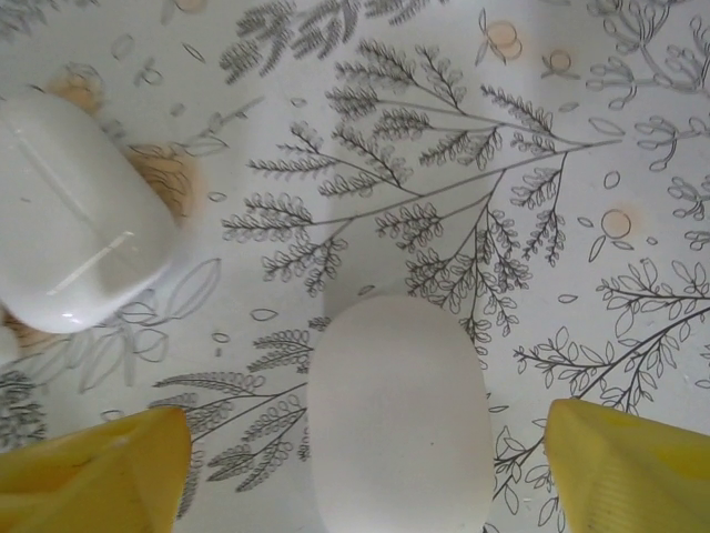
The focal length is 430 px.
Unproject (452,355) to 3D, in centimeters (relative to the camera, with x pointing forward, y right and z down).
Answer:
(9.7, 2.1, 2.0)

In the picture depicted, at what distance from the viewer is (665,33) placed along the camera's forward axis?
5.50 inches

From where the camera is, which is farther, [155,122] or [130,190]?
[155,122]

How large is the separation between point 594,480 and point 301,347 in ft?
0.24

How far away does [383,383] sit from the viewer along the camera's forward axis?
94mm

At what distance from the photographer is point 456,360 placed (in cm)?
9.7

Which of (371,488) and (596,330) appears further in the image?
(596,330)

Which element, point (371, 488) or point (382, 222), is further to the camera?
point (382, 222)

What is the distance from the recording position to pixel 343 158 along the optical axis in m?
0.13

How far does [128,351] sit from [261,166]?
0.209ft

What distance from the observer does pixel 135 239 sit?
104 millimetres

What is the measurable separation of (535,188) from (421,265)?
43mm

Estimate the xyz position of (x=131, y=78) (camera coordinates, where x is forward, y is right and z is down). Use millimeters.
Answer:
(130, -69, -57)

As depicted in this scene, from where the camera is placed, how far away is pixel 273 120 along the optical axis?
130 millimetres

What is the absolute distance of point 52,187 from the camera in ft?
0.33

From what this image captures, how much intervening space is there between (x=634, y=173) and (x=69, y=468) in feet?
0.52

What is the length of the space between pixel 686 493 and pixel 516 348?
6.1 centimetres

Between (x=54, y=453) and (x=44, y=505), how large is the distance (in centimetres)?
1.2

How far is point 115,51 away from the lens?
0.431 feet

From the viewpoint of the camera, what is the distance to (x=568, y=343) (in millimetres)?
123

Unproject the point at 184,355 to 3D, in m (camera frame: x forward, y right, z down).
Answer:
(0.118, -0.048, 0.024)
